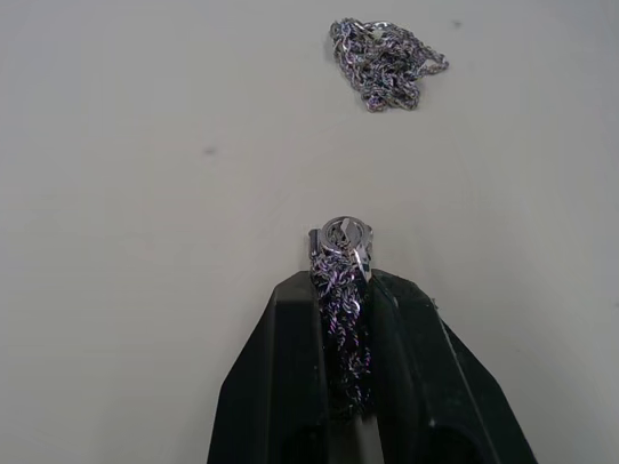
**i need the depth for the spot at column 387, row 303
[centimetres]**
The camera is 7.7 cm from the spot at column 387, row 303.

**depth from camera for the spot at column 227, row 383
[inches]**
Depth: 2.6 in.

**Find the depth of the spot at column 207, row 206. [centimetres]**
Maybe 12.2 cm.

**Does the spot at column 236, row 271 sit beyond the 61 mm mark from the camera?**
Yes

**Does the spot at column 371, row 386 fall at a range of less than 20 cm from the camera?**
Yes

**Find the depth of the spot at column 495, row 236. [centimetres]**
Somewhere near 11.6 cm.

